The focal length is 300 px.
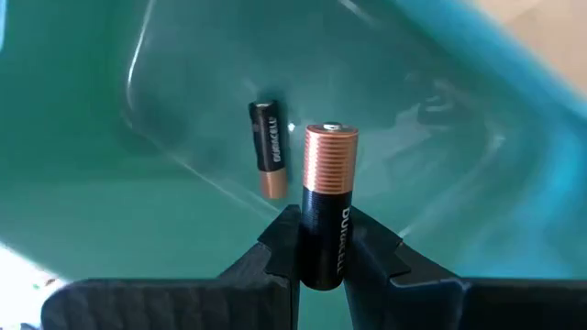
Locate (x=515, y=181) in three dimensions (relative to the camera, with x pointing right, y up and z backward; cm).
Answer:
(10.6, -0.7, -14.2)

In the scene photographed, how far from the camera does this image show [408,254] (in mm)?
69

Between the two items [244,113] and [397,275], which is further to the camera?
[244,113]

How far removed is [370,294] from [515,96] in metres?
0.111

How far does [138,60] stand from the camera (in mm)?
151

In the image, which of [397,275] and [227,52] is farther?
[227,52]

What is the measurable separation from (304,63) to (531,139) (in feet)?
0.352

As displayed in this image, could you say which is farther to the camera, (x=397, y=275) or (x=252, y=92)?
(x=252, y=92)

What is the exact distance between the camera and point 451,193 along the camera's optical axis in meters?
0.151

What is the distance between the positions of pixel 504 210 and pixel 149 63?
19.6 centimetres

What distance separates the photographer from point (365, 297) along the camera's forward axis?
7.2cm

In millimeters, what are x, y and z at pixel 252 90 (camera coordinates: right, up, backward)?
(-21, 38, -146)

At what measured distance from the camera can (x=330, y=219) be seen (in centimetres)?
8.0

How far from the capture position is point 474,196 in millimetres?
149

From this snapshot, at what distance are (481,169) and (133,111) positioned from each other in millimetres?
186

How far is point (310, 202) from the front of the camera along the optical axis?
0.266ft

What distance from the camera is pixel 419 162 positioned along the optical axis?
14.6 cm
